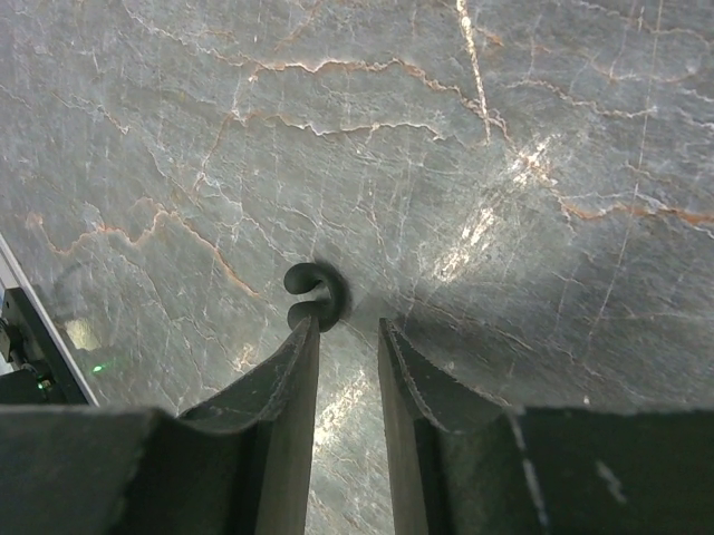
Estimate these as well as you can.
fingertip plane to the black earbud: 2.4 cm
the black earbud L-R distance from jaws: 1.7 cm left
